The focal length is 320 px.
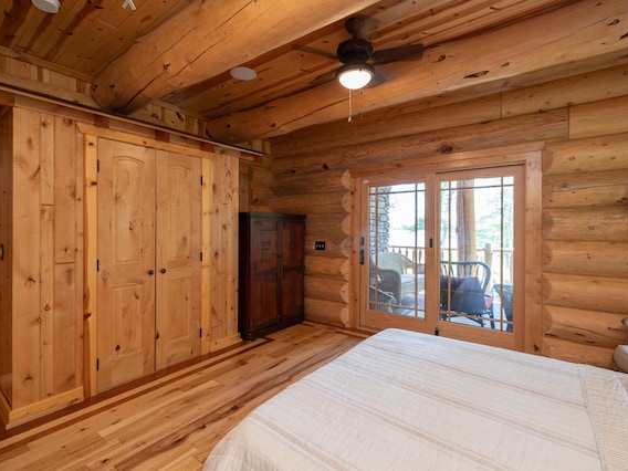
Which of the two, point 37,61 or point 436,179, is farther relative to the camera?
point 436,179

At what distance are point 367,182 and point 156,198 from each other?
2482 millimetres

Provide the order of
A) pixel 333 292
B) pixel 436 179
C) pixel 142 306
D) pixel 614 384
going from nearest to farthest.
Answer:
pixel 614 384
pixel 142 306
pixel 436 179
pixel 333 292

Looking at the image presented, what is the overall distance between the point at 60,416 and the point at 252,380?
138 centimetres

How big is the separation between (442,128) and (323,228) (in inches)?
75.9

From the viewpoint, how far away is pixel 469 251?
345cm

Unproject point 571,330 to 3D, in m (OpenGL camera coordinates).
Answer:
(2.29, -0.84, -2.82)

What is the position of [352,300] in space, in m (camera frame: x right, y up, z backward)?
(0.51, -0.86, -4.22)

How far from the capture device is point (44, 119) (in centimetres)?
228

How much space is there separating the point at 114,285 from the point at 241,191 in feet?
7.64

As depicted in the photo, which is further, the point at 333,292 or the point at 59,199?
the point at 333,292

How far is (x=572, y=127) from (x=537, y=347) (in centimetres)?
204

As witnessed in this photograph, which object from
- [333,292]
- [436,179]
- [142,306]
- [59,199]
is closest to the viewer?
[59,199]

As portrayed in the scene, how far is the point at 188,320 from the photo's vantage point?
324 centimetres

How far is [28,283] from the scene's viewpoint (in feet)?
7.29

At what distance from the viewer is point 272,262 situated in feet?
13.4

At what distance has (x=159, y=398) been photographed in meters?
2.49

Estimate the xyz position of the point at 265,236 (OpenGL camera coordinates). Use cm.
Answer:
(-61, -1, -400)

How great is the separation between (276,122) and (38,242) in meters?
2.34

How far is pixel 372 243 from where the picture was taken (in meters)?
4.12

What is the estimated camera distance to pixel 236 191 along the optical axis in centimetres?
371

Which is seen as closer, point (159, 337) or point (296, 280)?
point (159, 337)

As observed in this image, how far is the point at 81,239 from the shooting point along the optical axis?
8.13 ft
